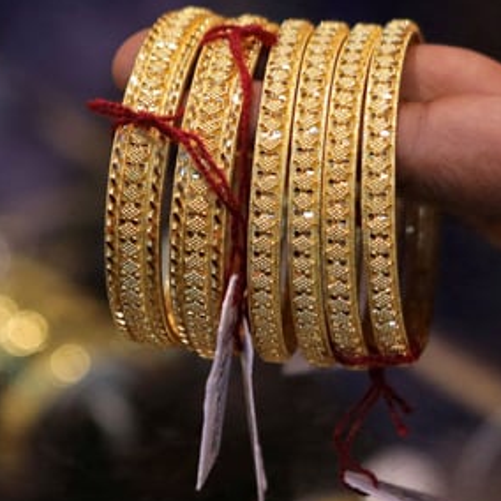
Say the depth of the stack of gold bangles seen at column 286, row 191. Measure in cm.
About 38.8 cm.
Find the distance between the paper tag seen at column 217, row 381 and the camera. Measure in cm.
About 40.2 cm.
In three-dimensional space, how far apart are the stack of gold bangles seen at column 286, row 191 and the tag string seen at column 358, row 418 (cm)?
About 6.5 cm.
Distance of the spot at pixel column 299, row 69 from the lens (cm)?
About 39.7 cm.
How far is the tag string seen at column 358, row 418 from where the picture was taken (cm)?
About 43.2 cm.
For this image, determine the depth of the gold bangle seen at column 272, row 193. Measure in cm.
About 38.7 cm.
What is the direct line distance between the gold bangle seen at column 272, row 193 and the paper tag seen at column 217, row 381 (cm)?
About 3.9 cm.
Under 19 cm from the camera, the spot at pixel column 214, row 110? Write 1 for yes and 0 for no.
0
